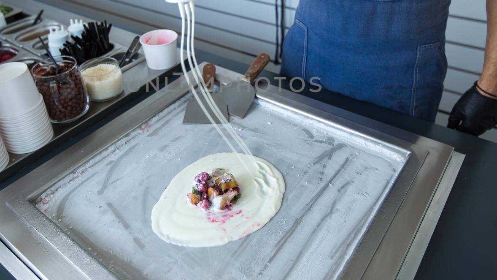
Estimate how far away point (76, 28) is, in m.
1.631
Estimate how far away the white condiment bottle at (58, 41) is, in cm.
152.8
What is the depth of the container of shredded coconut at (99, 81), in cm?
130.8
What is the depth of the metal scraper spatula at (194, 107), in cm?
122.3
